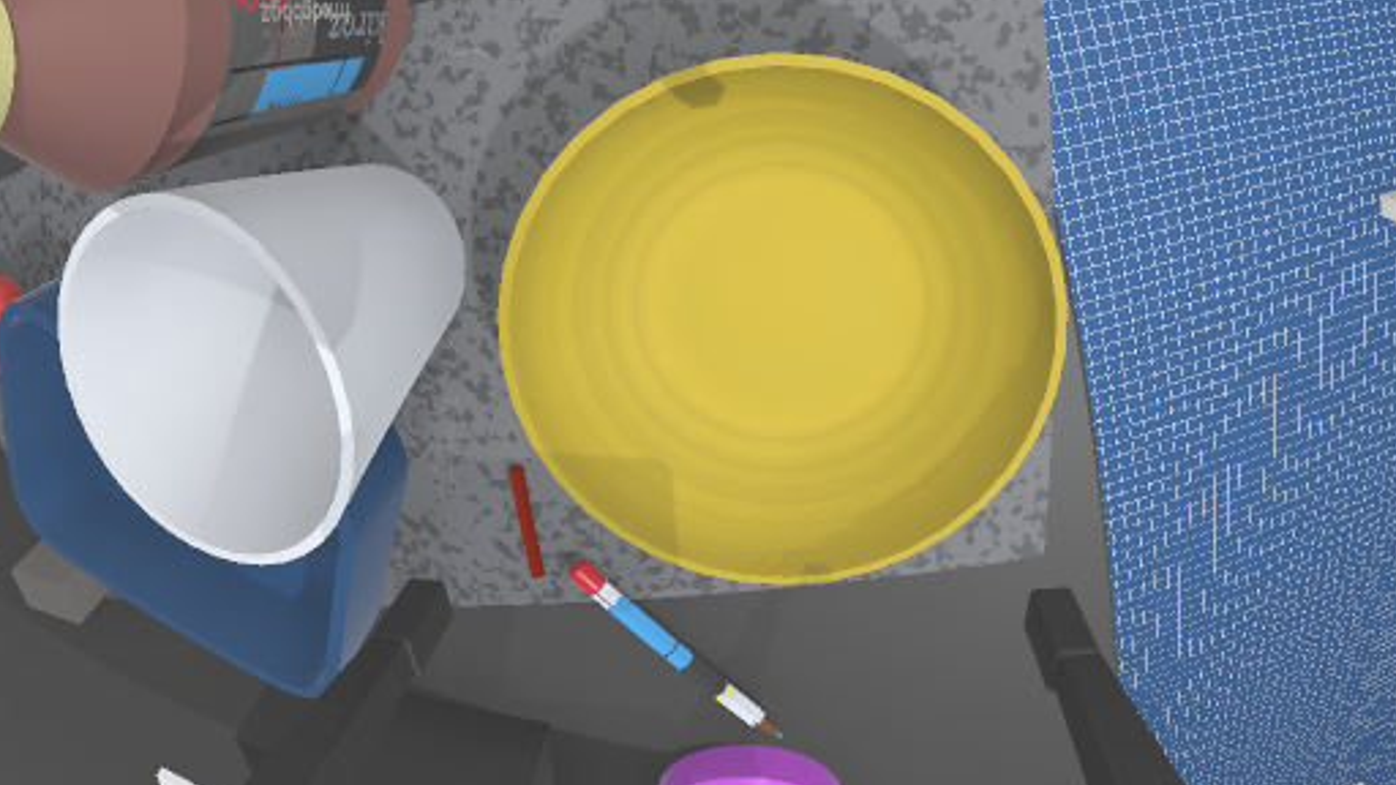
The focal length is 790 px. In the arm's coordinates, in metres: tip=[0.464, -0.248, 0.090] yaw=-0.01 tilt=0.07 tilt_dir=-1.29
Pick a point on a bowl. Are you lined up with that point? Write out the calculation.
Bowl: at (783, 320)
Going straight down, the gripper lands at: (758, 289)
Gap right in the image ~ 0.007 m
Gap up in the image ~ -0.010 m
Image right, in the arm's axes = (cos(yaw), sin(yaw)) = (cos(-0.01), sin(-0.01)) = (1.000, -0.010)
Image up, in the arm's axes = (-sin(yaw), cos(yaw)) = (0.010, 1.000)
Move = gap right * image right + gap up * image up = 0.007 * (1.000, -0.010) + (-0.010) * (0.010, 1.000) = (0.007, -0.010) m
New position = tip + move = (0.464, -0.248) + (0.007, -0.010) = (0.471, -0.258) m
Length of the move = sqrt(0.007**2 + (-0.010)**2) = 0.012 m
Lined up (within 0.02 m)? 0.012 < 0.02, so yes
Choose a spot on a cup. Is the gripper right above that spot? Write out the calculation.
Cup: at (238, 358)
Going straight down, the gripper lands at: (758, 289)
Gap right in the image ~ -0.156 m
Gap up in the image ~ -0.002 m
Image right, in the arm's axes = (cos(yaw), sin(yaw)) = (cos(-0.01), sin(-0.01)) = (1.000, -0.010)
Image up, in the arm's axes = (-sin(yaw), cos(yaw)) = (0.010, 1.000)
Move = gap right * image right + gap up * image up = -0.156 * (1.000, -0.010) + (-0.002) * (0.010, 1.000) = (-0.156, 0.000) m
New position = tip + move = (0.464, -0.248) + (-0.156, 0.000) = (0.308, -0.248) m
Length of the move = sqrt((-0.156)**2 + 0.000**2) = 0.156 m
Lined up (within 0.02 m)? 0.156 >= 0.02, so no
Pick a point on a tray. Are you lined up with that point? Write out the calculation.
Tray: at (167, 571)
Going straight down, the gripper lands at: (758, 289)
Gap right in the image ~ -0.262 m
Gap up in the image ~ -0.109 m
Image right, in the arm's axes = (cos(yaw), sin(yaw)) = (cos(-0.01), sin(-0.01)) = (1.000, -0.010)
Image up, in the arm's axes = (-sin(yaw), cos(yaw)) = (0.010, 1.000)
Move = gap right * image right + gap up * image up = -0.262 * (1.000, -0.010) + (-0.109) * (0.010, 1.000) = (-0.263, -0.106) m
New position = tip + move = (0.464, -0.248) + (-0.263, -0.106) = (0.201, -0.354) m
Length of the move = sqrt((-0.263)**2 + (-0.106)**2) = 0.284 m
Lined up (within 0.02 m)? 0.284 >= 0.02, so no
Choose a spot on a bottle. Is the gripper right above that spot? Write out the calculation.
Bottle: at (154, 39)
Going straight down, the gripper lands at: (758, 289)
Gap right in the image ~ -0.107 m
Gap up in the image ~ 0.089 m
Image right, in the arm's axes = (cos(yaw), sin(yaw)) = (cos(-0.01), sin(-0.01)) = (1.000, -0.010)
Image up, in the arm's axes = (-sin(yaw), cos(yaw)) = (0.010, 1.000)
Move = gap right * image right + gap up * image up = -0.107 * (1.000, -0.010) + 0.089 * (0.010, 1.000) = (-0.106, 0.090) m
New position = tip + move = (0.464, -0.248) + (-0.106, 0.090) = (0.358, -0.158) m
Length of the move = sqrt((-0.106)**2 + 0.090**2) = 0.139 m
Lined up (within 0.02 m)? 0.139 >= 0.02, so no
